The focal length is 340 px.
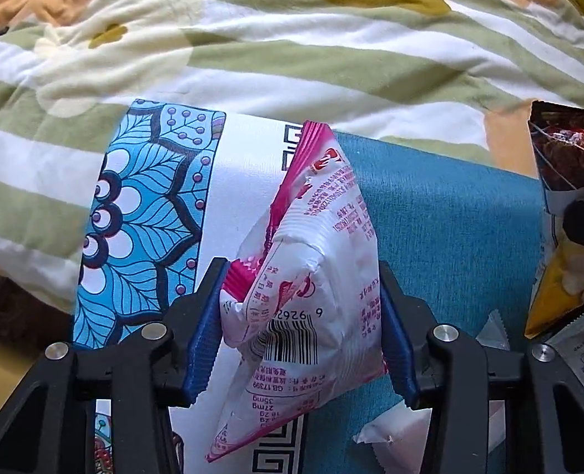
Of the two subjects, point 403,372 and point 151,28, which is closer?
point 403,372

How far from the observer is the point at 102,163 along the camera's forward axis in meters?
0.18

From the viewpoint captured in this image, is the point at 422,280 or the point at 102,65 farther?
the point at 102,65

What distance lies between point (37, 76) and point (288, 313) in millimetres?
555

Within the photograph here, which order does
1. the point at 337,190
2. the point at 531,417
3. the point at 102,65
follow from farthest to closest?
the point at 102,65
the point at 337,190
the point at 531,417

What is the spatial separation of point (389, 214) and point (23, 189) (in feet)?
1.57

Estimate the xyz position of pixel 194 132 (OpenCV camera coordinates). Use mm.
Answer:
(-63, -65, 205)

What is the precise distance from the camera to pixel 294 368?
98mm

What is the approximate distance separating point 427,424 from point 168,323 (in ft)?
0.50

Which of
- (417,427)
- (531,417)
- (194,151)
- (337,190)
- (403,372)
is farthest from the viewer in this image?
(194,151)

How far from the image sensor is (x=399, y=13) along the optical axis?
0.44m

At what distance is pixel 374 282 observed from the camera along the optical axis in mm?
105

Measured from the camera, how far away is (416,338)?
8.1 centimetres

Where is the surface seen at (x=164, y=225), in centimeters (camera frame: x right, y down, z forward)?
(-7.3, -0.5, 18.6)

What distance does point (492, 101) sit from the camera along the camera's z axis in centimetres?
45.1

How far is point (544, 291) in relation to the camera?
0.514 feet

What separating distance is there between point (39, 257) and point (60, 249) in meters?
0.04

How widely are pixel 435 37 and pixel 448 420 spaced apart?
1.836ft

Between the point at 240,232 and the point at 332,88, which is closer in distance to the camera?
the point at 240,232

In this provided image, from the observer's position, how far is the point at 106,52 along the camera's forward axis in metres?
0.40

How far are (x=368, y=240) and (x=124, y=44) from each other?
492 mm

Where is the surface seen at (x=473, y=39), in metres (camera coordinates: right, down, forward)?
(0.319, -0.331, 0.457)

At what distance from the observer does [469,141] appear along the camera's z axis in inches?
16.64
